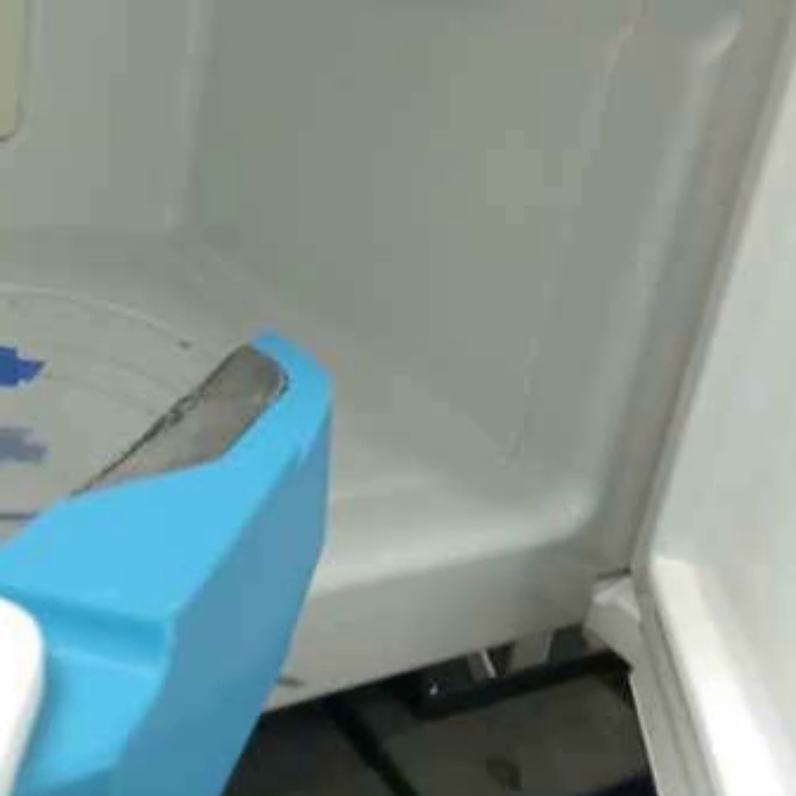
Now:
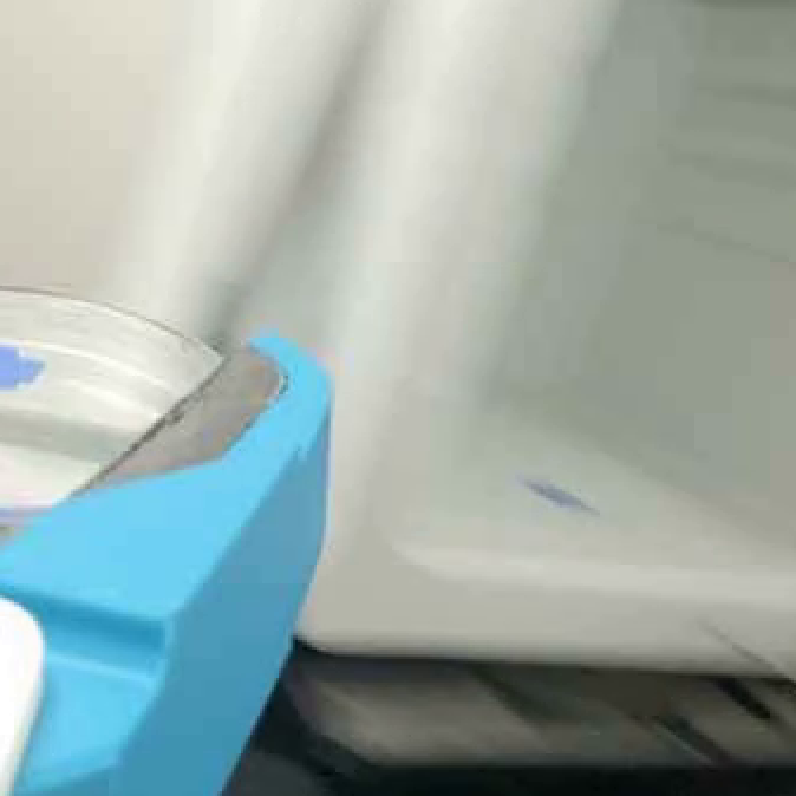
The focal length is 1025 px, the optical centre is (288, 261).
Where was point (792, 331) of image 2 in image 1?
[405, 110]
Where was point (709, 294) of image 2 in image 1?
[311, 72]
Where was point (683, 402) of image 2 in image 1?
[293, 238]
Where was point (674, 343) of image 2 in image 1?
[278, 153]
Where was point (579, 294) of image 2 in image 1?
[167, 99]
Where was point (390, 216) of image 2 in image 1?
out of view
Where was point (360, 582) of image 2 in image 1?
out of view
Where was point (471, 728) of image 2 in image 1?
out of view
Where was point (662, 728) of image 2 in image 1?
out of view
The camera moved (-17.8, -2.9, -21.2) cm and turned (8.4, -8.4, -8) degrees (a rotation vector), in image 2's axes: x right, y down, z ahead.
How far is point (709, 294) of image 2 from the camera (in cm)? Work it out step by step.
Same point in image 1: (311, 72)
Lens distortion: small
With the camera's turn undone = (311, 72) rotated by (-8.4, 8.4, 8) degrees = (477, 238)
Parallax in x = 477 - 709 = -232 px
Pixels from centre = 477 - 288 = 189 px
Depth = (focal length * move right - pixels from centre * move ahead) / parallax = (1025 * (-17.8) - 189 * (-21.2)) / (-232) = (-18245 - (-4006.8)) / (-232) = -14238.2 / (-232) = 61.4 cm
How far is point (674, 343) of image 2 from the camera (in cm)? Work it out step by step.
Same point in image 1: (278, 153)
Lens distortion: small
With the camera's turn undone = (278, 153) rotated by (-8.4, 8.4, 8) degrees = (433, 313)
Parallax in x = 433 - 674 = -241 px
Pixels from centre = 433 - 288 = 145 px
Depth = (focal length * move right - pixels from centre * move ahead) / parallax = (1025 * (-17.8) - 145 * (-21.2)) / (-241) = (-18245 - (-3074)) / (-241) = -15171 / (-241) = 63.0 cm
